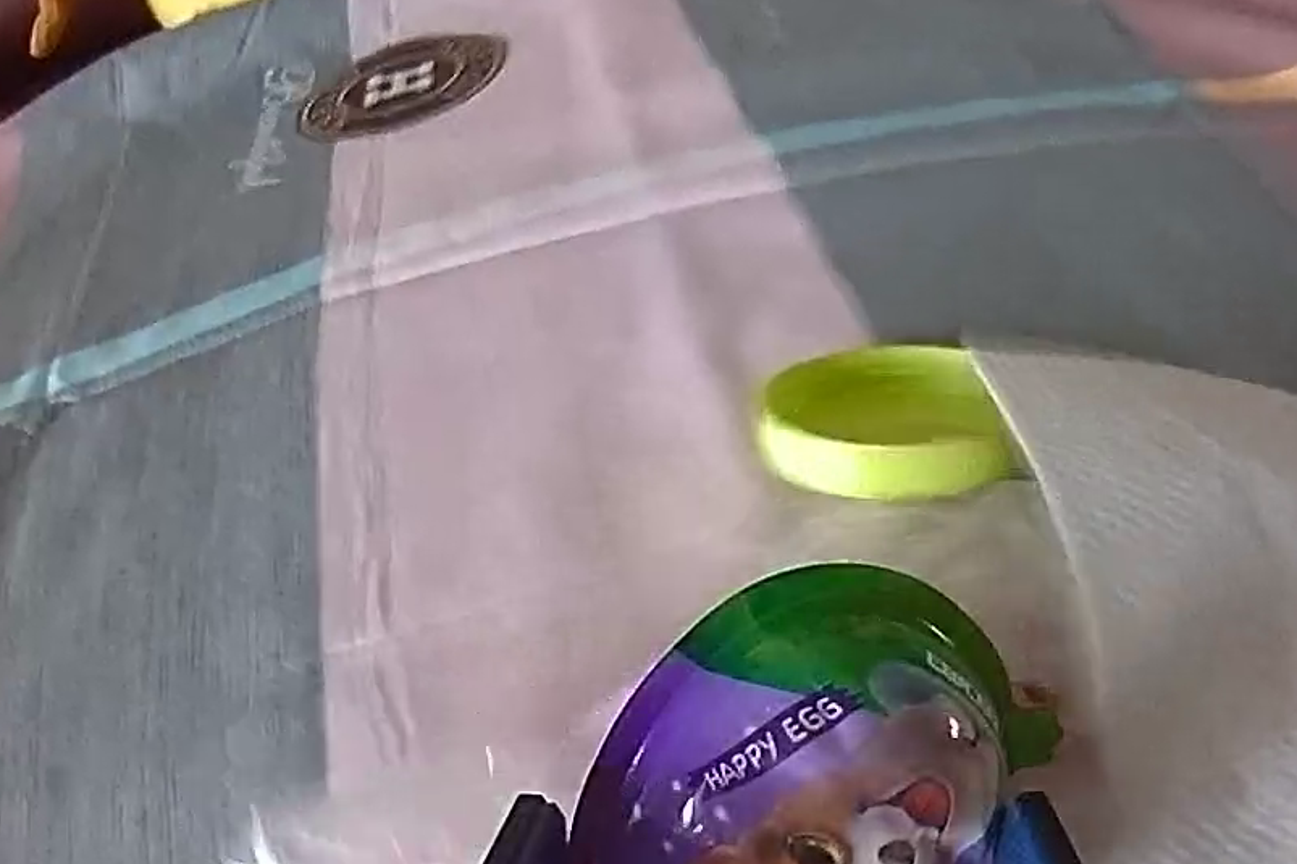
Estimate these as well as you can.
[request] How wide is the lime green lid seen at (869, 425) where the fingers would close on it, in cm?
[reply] Probably around 4.9 cm.
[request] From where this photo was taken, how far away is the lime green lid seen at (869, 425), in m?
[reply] Roughly 0.193 m.
